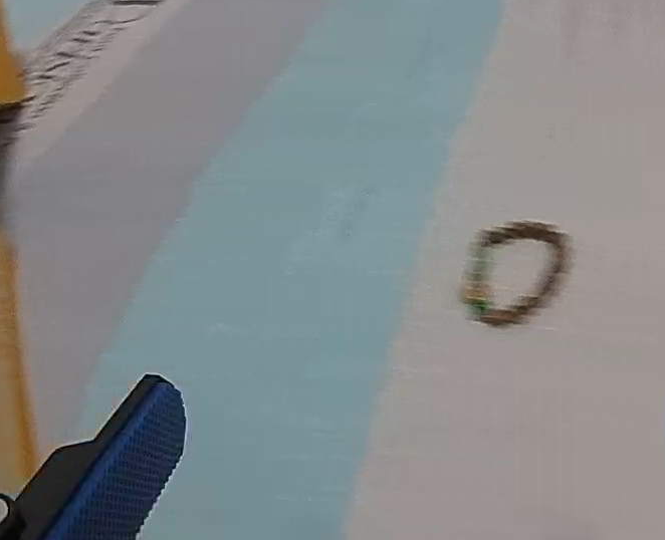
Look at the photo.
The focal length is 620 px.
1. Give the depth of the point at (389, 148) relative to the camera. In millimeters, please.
376
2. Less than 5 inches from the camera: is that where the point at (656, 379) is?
no
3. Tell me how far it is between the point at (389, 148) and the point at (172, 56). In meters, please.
0.227
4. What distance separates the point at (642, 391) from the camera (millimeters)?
256
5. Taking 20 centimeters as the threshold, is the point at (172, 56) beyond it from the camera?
yes
